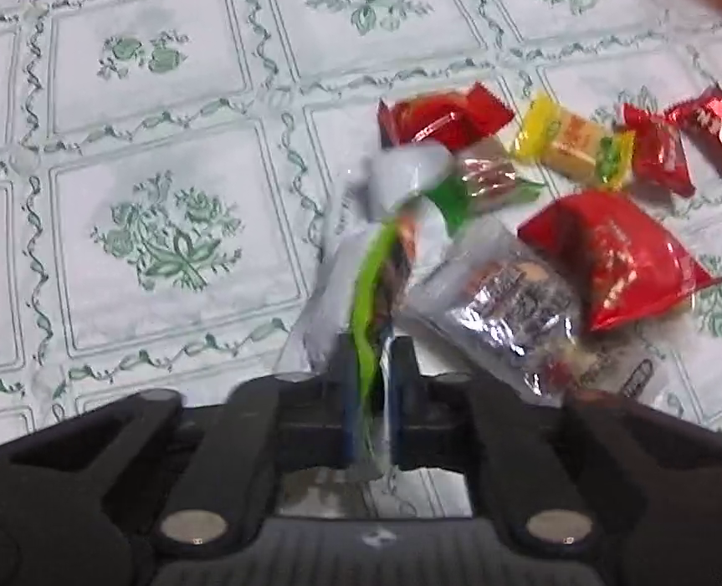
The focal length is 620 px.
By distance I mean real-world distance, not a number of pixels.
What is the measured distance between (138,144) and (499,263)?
139 mm

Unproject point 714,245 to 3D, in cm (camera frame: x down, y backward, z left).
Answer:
(-1.5, -22.4, -14.3)

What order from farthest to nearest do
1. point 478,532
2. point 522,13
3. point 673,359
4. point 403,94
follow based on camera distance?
point 522,13, point 403,94, point 673,359, point 478,532

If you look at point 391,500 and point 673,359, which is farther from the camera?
point 673,359

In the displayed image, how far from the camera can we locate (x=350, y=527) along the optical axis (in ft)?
0.22

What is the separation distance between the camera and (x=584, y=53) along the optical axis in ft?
0.84

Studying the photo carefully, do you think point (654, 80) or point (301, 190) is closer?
point (301, 190)

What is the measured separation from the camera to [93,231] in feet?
0.69

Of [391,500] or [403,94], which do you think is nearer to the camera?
[391,500]

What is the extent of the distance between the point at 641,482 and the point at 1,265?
0.21m

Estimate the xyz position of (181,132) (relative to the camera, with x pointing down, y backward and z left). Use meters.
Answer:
(-0.060, -0.225, 0.069)

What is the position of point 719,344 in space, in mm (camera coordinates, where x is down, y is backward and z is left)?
(24, -210, -135)

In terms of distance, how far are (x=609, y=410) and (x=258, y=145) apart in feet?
0.56

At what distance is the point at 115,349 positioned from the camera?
19.6 centimetres

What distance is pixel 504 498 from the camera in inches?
2.76

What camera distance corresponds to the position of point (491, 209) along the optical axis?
0.716 feet

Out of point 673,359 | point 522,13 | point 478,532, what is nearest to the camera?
point 478,532

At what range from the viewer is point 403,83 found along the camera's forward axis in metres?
0.24

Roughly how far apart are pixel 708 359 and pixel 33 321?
9.55 inches

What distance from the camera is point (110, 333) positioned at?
19.8 cm

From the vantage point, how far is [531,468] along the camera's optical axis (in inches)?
3.00

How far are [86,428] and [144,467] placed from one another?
1.3cm
